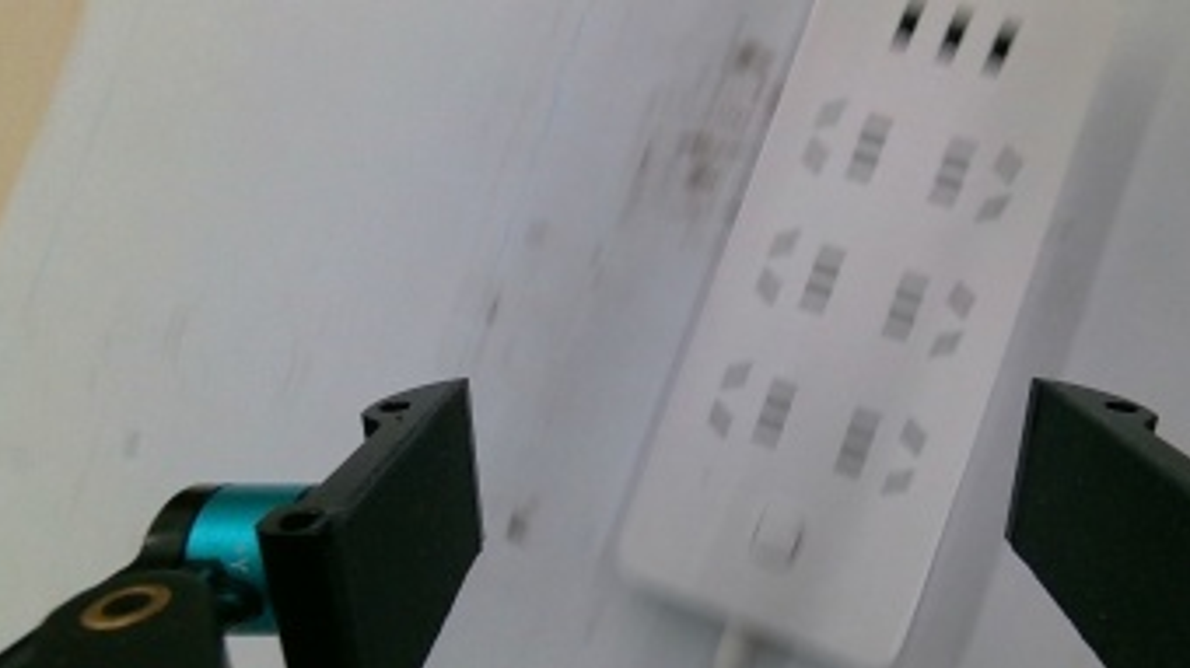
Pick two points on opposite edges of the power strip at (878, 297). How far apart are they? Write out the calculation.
Real size ≈ 8.4 cm
Opposite edges: (731, 246), (1005, 342)
Size in the image = √((1005 − 731)² + (342 − 246)²) = 290 px
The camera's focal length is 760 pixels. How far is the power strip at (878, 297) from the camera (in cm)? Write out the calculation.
Distance = focal length × real size / size in the image = 760 × 8.4 / 290 = 22.0 cm
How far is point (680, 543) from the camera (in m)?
0.22
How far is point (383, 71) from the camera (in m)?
0.28
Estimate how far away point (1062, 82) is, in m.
0.22
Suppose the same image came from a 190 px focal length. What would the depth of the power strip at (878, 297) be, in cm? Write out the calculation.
Distance = focal length × real size / size in the image = 190 × 8.4 / 290 = 5.5 cm
